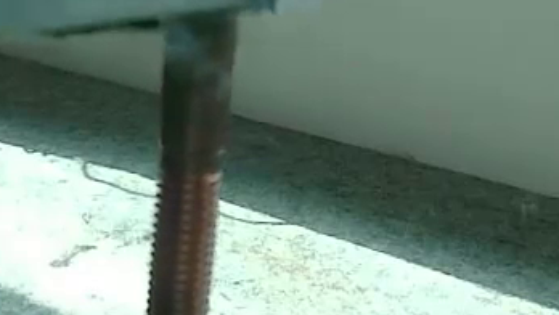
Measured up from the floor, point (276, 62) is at 0.046m.
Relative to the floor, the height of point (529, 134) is 0.035m.
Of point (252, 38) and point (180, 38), point (252, 38) is lower.
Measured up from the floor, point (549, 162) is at 0.020m.
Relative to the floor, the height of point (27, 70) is 0.000m.
